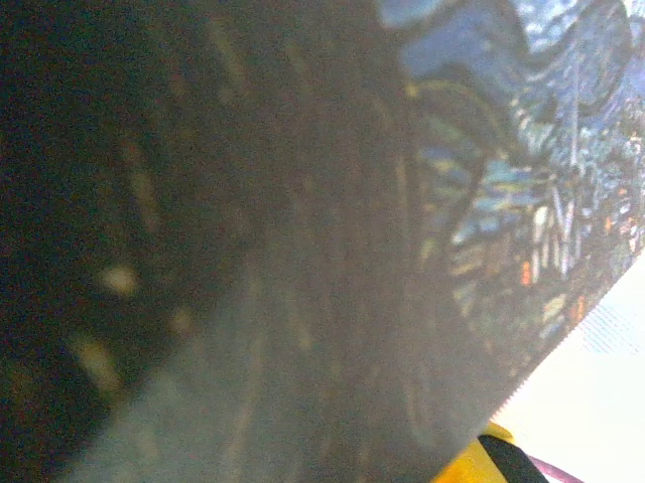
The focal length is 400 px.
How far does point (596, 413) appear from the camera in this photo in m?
0.646

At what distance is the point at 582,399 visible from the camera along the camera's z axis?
0.653m

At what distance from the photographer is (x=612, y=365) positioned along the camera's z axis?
25.74 inches

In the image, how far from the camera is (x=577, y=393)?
65.5 cm

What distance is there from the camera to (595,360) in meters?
0.659

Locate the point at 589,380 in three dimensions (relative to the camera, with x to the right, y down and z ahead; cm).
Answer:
(45.6, 23.2, 65.5)

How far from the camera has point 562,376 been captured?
66.3cm

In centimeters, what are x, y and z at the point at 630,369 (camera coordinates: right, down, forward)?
(52.0, 21.1, 64.9)

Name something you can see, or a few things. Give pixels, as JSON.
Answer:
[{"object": "tin", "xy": [524, 152]}]

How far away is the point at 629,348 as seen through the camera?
65.4 centimetres

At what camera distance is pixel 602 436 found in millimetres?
638
